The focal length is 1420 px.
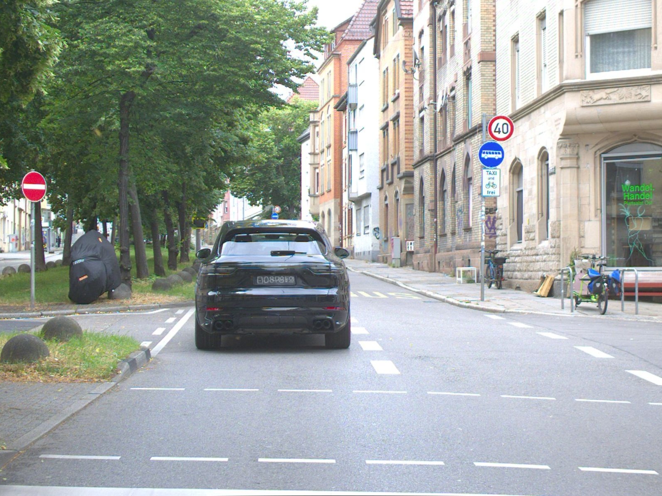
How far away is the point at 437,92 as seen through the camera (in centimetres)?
5817

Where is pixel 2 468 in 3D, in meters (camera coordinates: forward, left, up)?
(8.44, 1.96, -1.31)

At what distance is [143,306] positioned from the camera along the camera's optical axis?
28.1 m

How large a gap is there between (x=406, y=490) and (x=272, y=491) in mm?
794

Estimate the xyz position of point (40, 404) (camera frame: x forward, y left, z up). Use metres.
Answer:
(11.86, 2.43, -1.31)

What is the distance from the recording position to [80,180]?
141 ft

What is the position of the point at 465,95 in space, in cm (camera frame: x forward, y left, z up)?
(5287, -501, 567)

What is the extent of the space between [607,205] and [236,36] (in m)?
9.72

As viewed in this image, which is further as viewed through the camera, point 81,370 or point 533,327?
point 533,327

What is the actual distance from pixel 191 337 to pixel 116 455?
11.1 m

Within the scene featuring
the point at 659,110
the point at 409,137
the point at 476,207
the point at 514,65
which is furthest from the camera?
the point at 409,137

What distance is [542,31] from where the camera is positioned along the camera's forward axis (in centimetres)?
3677

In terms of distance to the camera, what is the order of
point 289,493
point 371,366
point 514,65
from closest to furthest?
point 289,493, point 371,366, point 514,65

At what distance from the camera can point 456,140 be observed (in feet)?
180

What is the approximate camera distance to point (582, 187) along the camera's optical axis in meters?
33.1

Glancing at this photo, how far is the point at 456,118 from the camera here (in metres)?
55.7

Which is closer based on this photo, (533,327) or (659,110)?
(533,327)

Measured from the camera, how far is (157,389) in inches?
525

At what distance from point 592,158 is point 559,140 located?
5.30ft

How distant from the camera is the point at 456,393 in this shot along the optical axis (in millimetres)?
13593

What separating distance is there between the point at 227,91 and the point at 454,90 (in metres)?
26.0

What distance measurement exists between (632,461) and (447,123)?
47.2 meters

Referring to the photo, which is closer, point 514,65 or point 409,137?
point 514,65
